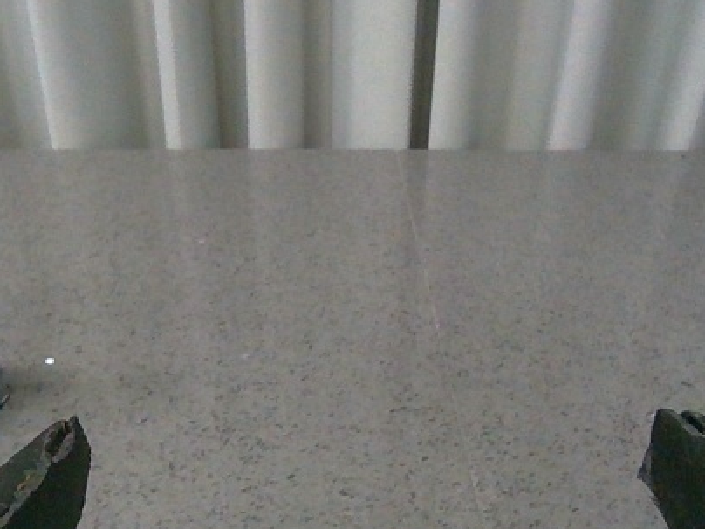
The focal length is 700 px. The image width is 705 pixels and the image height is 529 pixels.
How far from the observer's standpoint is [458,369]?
384 millimetres

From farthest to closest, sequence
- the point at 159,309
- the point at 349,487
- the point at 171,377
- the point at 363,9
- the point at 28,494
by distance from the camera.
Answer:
the point at 363,9, the point at 159,309, the point at 171,377, the point at 349,487, the point at 28,494

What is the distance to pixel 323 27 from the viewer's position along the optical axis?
668 millimetres

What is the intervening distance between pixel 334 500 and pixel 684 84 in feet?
1.90

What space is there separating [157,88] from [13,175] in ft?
0.56

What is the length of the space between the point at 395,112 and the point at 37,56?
1.147 ft

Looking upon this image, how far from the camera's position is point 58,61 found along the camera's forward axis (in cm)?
64.5

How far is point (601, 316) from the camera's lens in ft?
1.44

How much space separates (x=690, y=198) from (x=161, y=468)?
0.50 meters

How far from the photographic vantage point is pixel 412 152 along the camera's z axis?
2.257 feet

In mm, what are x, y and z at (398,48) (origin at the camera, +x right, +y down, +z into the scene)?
(42, -199, 651)

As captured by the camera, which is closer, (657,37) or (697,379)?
(697,379)

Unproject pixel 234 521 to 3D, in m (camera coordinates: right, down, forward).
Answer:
(-0.049, 0.107, 0.285)

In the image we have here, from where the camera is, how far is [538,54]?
677 millimetres

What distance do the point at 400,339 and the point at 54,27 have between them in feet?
1.52

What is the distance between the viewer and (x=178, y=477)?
304mm

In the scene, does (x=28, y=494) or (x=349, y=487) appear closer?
(x=28, y=494)

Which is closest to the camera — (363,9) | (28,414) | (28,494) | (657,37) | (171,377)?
(28,494)

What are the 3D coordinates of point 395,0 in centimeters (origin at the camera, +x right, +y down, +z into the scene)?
(3.7, -23.5, 63.0)

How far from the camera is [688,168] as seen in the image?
26.51 inches

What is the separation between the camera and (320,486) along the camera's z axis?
0.30 metres

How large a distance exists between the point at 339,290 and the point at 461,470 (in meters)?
0.17

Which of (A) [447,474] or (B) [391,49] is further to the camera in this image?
(B) [391,49]
